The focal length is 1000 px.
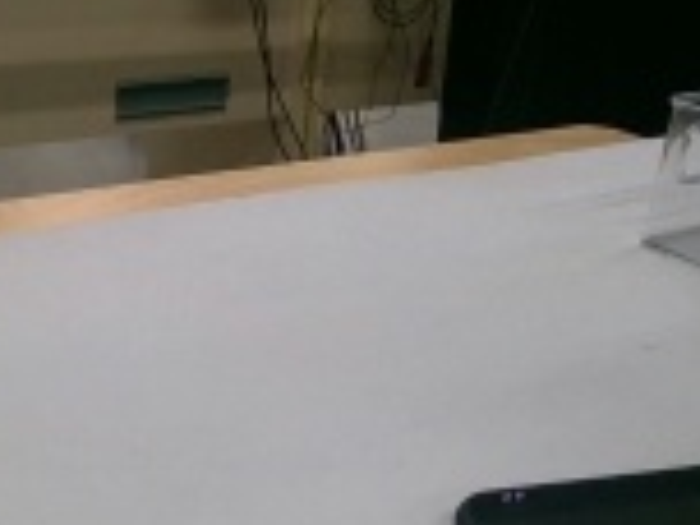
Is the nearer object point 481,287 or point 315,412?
point 315,412

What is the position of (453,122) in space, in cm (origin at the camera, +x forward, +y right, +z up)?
(170.0, 15.8, 22.7)

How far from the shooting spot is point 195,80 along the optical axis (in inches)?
66.50

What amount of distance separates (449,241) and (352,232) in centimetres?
4.7

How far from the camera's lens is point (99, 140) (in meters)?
1.628

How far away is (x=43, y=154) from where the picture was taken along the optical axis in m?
1.653

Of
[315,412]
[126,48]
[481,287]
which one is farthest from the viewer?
[126,48]

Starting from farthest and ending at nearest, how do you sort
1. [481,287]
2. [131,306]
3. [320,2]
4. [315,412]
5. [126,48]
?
[320,2] → [126,48] → [481,287] → [131,306] → [315,412]

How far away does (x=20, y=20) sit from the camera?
146.5 cm

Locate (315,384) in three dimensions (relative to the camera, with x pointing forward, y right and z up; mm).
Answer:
(359, -14, -44)

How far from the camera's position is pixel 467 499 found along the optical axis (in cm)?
29.3

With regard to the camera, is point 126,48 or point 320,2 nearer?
point 126,48

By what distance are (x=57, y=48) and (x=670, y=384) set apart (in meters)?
1.317

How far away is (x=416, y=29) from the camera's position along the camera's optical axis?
1921mm

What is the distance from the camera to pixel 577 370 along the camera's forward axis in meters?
0.395

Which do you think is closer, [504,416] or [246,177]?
[504,416]

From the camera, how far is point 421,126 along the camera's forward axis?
6.398ft

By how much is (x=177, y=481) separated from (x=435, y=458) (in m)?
0.084

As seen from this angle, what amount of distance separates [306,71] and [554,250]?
1.356m

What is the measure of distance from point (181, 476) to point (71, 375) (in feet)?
0.234

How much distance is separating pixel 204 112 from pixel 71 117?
245 millimetres

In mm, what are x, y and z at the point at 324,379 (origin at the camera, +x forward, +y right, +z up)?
(363, -11, -42)

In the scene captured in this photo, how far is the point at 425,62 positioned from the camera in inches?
76.66
